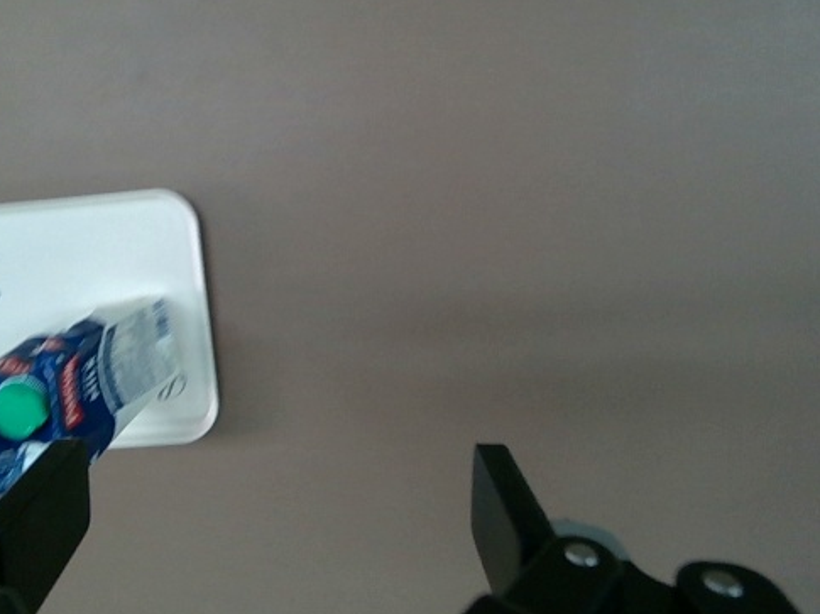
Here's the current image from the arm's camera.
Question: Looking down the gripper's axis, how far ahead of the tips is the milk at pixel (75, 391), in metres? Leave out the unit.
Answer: 0.240

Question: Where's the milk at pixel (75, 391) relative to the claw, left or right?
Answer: left

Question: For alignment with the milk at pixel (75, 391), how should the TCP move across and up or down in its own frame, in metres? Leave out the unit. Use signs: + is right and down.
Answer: [-0.147, 0.075]

